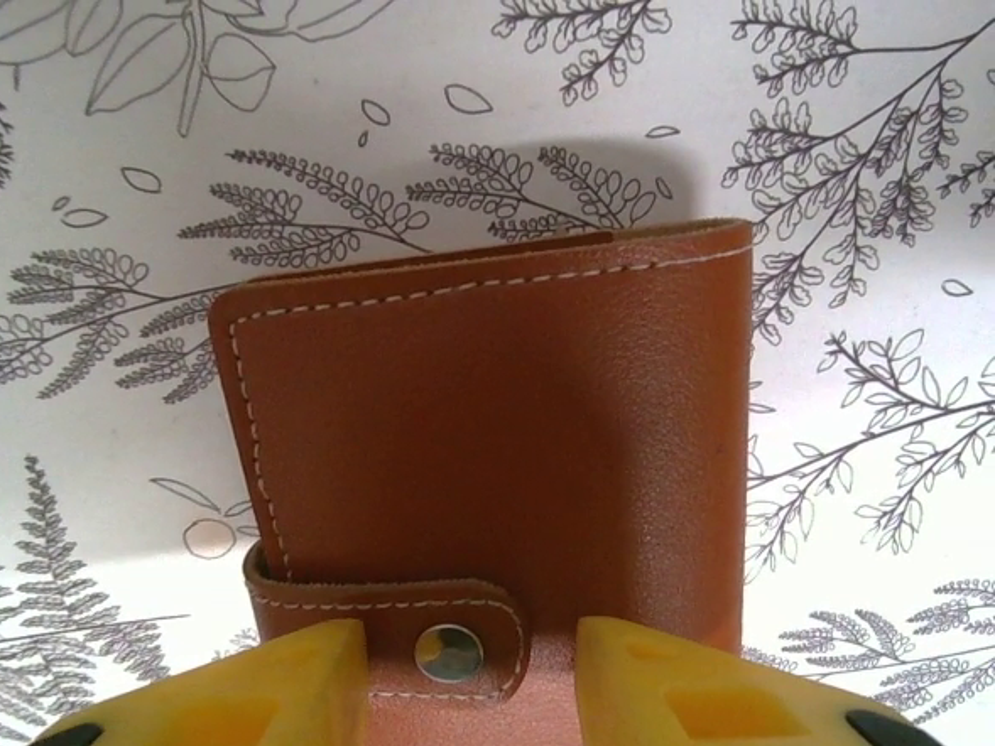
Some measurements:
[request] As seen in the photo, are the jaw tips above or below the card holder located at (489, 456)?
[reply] below
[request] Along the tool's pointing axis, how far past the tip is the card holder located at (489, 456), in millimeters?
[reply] 6 mm
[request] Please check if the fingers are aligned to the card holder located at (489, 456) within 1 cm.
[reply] nope
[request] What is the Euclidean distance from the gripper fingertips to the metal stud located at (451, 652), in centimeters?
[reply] 0.5 cm
